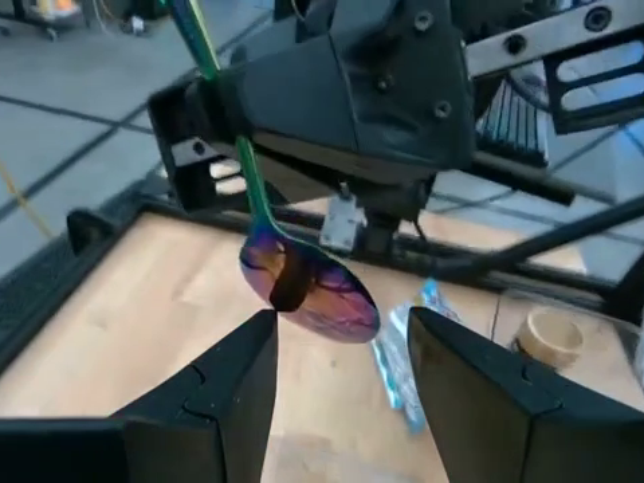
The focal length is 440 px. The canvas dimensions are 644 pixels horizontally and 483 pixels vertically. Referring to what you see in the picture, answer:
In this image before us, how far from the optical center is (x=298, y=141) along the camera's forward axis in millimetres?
103

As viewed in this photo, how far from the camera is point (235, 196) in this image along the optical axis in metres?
0.193

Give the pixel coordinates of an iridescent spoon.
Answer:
(307, 285)

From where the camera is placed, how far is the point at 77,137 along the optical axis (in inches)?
94.56

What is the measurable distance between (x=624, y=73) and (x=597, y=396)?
0.111 metres

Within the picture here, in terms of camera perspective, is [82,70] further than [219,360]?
Yes

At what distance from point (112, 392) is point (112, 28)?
433.0 centimetres

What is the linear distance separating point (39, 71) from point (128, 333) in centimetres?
328.6

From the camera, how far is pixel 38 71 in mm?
2937

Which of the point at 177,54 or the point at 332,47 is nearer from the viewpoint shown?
the point at 332,47

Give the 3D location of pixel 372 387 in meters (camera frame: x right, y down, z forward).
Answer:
(0.056, 0.165, 0.494)

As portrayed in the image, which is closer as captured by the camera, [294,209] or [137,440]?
[137,440]

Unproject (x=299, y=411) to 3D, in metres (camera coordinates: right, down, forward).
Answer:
(-0.024, 0.179, 0.455)

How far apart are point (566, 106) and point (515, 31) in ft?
0.104

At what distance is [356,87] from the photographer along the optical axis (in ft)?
0.364

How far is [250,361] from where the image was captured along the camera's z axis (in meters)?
0.074

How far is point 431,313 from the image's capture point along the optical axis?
10.2 centimetres

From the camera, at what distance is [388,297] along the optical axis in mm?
611
